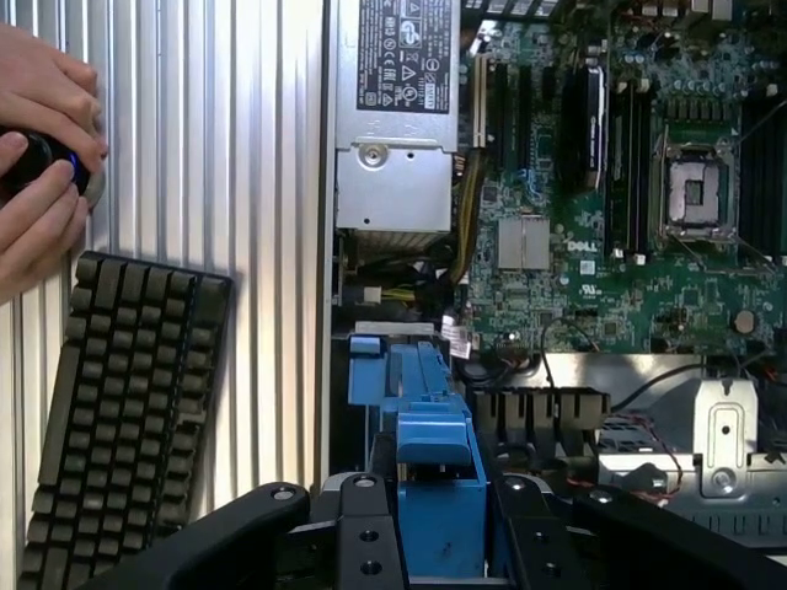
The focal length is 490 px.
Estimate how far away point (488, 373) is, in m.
0.414
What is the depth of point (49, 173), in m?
0.359
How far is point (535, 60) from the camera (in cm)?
41.7
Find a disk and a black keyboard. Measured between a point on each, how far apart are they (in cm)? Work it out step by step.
Disk: at (438, 472), depth ~ 12.5 cm
Black keyboard: at (124, 418), depth ~ 39.2 cm
Offset across the image ~ 23.6 cm
Depth offset = 39.2 - 12.5 = 26.7 cm
Total distance = sqrt(offset across the image**2 + depth offset**2) = sqrt(23.6**2 + 26.7**2) = 35.6 cm
